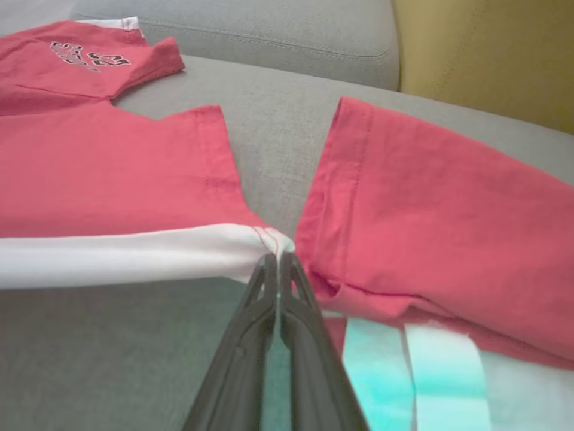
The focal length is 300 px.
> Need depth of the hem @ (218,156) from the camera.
roughly 18.6 centimetres
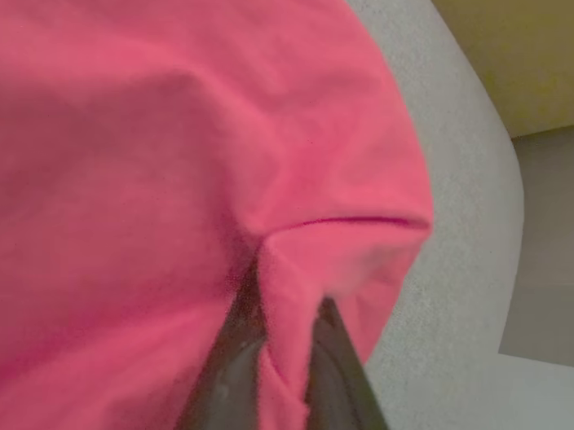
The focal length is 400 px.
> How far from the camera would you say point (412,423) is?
roughly 23.3 centimetres
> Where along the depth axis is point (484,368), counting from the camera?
roughly 30.2 centimetres
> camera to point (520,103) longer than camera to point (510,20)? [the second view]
yes
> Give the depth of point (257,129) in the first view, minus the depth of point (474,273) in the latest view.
-7.9 centimetres
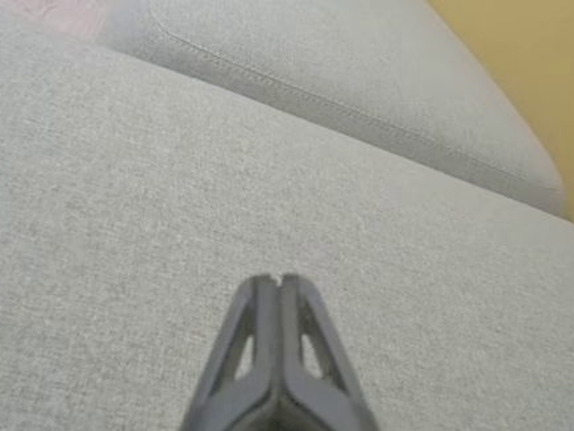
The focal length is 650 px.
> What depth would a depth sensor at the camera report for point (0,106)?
roughly 31.4 centimetres
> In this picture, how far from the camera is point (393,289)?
roughly 31.9 centimetres
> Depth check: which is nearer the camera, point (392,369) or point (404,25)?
point (392,369)
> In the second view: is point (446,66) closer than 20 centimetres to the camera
no
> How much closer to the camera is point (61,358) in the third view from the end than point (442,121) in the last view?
59.8 centimetres
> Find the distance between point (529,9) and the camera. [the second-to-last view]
roughly 33.8 centimetres
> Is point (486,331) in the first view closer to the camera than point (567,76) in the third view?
yes
